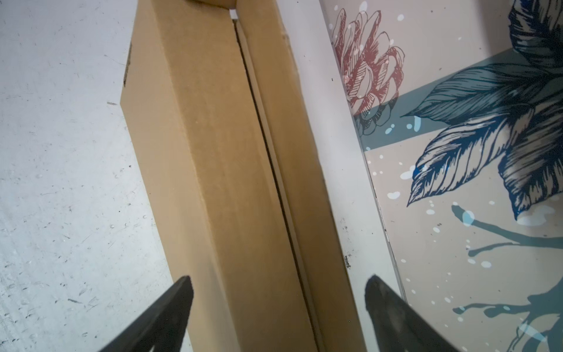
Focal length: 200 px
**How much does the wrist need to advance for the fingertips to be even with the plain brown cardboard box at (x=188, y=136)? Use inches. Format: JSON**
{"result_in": 1.6}

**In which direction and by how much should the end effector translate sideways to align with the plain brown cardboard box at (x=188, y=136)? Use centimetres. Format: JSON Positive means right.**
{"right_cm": -4.7}

